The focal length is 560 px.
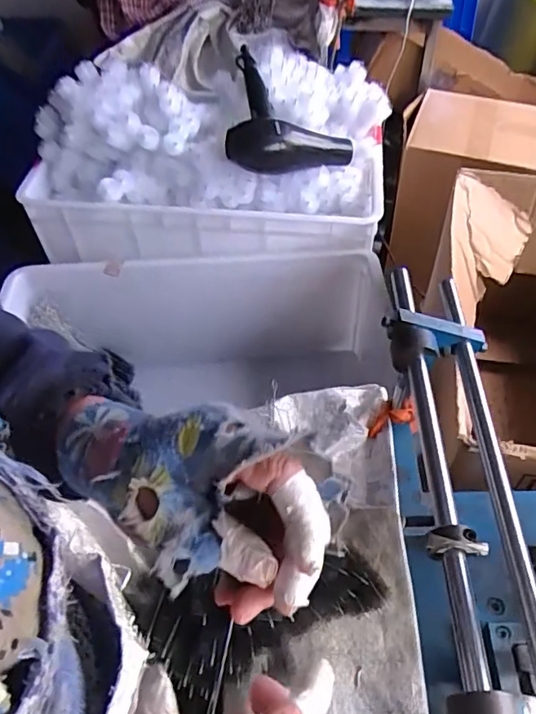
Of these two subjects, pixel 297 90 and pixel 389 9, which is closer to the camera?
pixel 297 90

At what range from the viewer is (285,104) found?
1058mm

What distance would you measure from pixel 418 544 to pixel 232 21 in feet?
3.965

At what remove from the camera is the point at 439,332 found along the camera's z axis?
0.482 m

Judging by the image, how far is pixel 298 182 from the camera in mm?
1028

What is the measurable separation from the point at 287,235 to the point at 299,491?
0.798 meters

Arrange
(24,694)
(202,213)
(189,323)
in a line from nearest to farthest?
(24,694), (202,213), (189,323)

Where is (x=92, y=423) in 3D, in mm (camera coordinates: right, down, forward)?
(-83, 33, 274)

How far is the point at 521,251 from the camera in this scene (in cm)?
89.4

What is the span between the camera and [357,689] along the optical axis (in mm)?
395

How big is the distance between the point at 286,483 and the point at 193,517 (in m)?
0.041

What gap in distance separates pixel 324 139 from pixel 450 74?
64.5 cm

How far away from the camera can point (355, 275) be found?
986 mm

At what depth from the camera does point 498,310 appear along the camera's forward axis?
3.248ft

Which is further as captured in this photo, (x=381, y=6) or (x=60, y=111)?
(x=381, y=6)

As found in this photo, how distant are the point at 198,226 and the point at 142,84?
0.304 meters

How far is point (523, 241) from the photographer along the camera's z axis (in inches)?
35.19

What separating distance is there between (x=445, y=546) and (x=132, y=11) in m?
1.360

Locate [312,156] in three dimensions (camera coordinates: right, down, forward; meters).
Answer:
(0.082, -0.349, 1.025)

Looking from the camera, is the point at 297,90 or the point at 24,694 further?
the point at 297,90

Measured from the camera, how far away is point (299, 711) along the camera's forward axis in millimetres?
205

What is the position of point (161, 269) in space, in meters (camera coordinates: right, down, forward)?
(-0.192, -0.156, 1.059)

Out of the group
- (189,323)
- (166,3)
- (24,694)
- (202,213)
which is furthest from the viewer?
(166,3)
